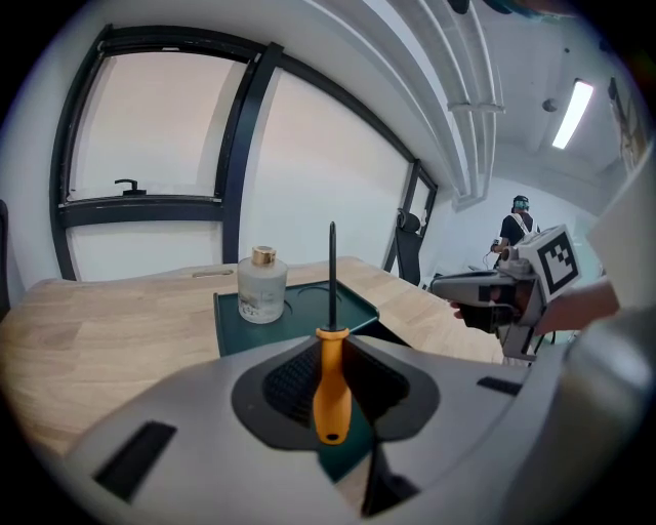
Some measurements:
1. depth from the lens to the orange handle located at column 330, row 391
around 9.7cm
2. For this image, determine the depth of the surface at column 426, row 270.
around 232.1cm
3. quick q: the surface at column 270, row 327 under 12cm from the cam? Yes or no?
no
